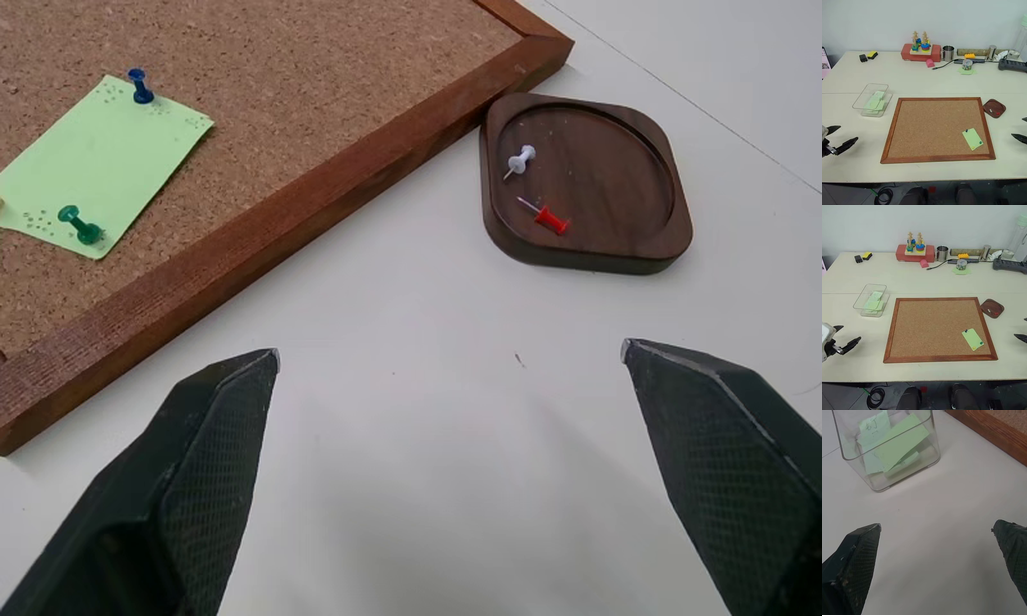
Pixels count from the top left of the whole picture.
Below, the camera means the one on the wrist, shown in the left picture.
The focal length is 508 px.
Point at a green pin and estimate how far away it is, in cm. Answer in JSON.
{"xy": [78, 227], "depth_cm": 16.6}
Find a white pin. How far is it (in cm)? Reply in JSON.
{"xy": [520, 159], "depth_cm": 21.4}
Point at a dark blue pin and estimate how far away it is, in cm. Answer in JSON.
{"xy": [139, 87], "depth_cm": 20.0}
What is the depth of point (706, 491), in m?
0.076
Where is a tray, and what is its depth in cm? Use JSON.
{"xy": [649, 232], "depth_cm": 21.3}
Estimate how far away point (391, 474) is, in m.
0.159
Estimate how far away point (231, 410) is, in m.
0.078
